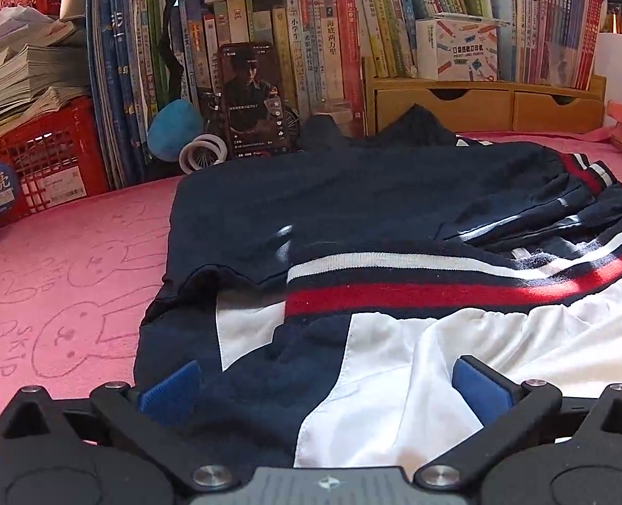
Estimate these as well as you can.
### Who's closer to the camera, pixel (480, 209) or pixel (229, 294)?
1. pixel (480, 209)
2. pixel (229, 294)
2

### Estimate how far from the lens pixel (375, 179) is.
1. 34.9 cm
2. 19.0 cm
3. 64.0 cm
1

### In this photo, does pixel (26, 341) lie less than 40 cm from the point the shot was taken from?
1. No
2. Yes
2

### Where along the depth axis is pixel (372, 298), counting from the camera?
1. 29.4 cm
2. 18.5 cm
2

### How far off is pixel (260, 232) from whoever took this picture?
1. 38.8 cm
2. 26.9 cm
2

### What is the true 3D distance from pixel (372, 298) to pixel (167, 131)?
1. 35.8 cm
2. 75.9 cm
1

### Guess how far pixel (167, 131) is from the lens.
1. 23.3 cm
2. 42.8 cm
2

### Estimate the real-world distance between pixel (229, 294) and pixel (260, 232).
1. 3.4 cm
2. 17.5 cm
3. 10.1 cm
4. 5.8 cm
4

